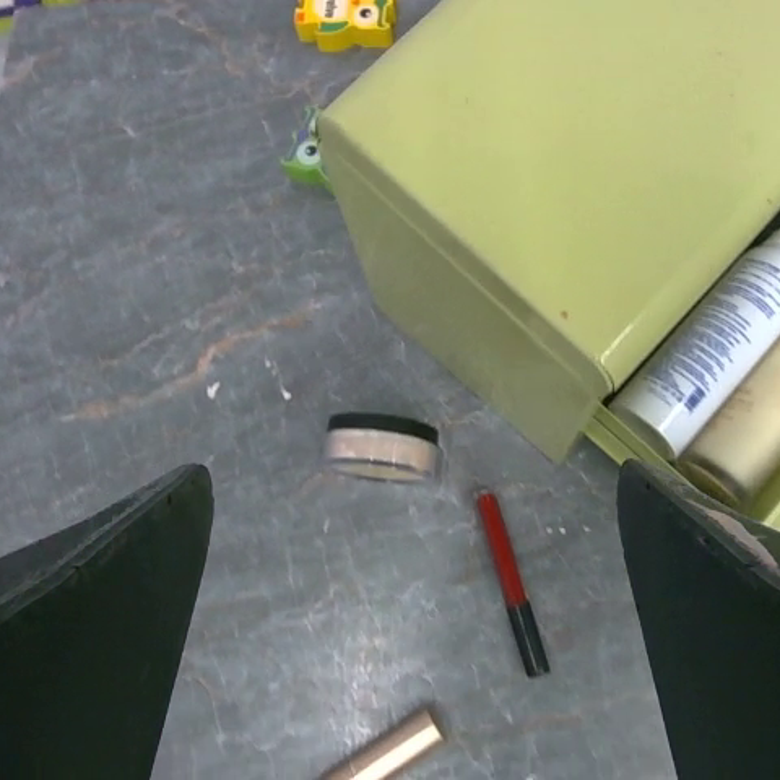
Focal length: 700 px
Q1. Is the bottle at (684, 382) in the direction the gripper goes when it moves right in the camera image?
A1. yes

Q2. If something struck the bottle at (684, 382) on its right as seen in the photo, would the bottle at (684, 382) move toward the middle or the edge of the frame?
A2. the middle

